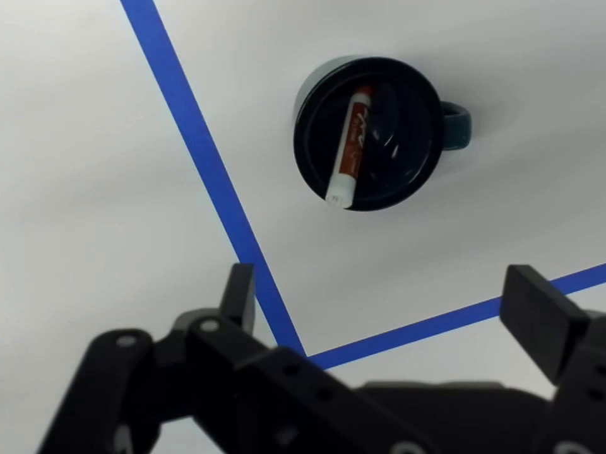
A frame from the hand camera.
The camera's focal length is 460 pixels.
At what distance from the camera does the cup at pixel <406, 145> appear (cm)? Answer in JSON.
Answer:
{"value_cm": 35.0}
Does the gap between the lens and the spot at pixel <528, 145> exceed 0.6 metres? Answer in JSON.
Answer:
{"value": false}
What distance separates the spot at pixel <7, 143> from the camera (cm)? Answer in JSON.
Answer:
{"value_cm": 38.3}
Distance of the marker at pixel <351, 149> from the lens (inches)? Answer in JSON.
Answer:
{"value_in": 12.8}
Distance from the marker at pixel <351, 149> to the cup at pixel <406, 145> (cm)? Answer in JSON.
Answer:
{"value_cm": 5.1}
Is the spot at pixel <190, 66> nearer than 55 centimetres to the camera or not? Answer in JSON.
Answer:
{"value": true}
